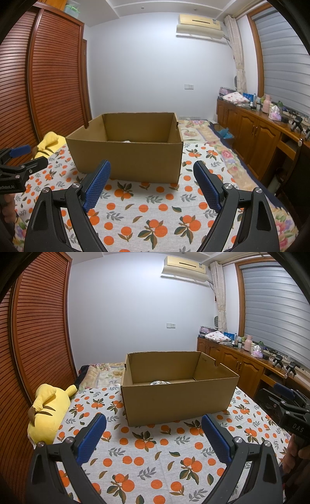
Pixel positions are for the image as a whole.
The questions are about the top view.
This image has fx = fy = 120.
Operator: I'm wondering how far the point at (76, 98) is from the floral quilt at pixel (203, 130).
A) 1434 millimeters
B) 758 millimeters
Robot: A)
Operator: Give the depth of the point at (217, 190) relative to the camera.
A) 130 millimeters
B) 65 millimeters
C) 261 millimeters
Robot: B)
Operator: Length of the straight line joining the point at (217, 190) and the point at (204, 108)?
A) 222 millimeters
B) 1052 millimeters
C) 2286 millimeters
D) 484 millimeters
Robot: C)
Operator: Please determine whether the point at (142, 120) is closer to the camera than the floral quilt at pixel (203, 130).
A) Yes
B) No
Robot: A)
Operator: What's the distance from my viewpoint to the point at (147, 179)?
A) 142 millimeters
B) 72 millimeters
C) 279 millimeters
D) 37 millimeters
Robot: C)
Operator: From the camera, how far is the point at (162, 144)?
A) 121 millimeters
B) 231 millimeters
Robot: B)
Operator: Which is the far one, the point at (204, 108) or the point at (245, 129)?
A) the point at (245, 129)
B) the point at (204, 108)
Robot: B)
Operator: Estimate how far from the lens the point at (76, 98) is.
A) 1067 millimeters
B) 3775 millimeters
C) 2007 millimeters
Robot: A)
